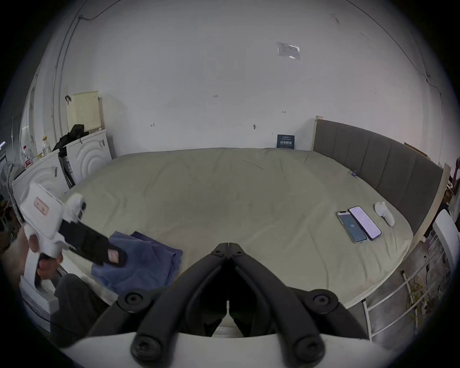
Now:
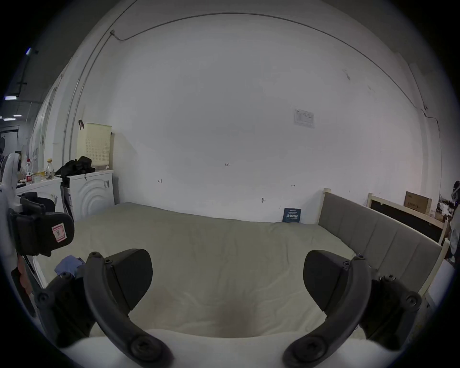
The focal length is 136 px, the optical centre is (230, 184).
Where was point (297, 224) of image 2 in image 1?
[292, 150]
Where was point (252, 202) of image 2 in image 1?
[244, 129]
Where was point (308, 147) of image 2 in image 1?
[296, 77]
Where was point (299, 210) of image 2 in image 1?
[292, 137]
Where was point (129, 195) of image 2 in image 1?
[124, 148]
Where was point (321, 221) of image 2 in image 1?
[315, 146]
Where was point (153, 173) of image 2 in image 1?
[145, 120]
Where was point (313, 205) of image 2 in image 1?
[307, 133]
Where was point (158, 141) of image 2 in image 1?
[146, 89]
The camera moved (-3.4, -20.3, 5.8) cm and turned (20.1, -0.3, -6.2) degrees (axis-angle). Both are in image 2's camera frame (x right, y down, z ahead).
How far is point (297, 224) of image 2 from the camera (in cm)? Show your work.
In image 1: (292, 150)
Lens distortion: too large to triangulate
Depth by eye: about 110.3 cm
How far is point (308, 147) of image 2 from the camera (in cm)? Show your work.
In image 1: (296, 77)
Lens distortion: too large to triangulate
Depth by eye: about 108.7 cm
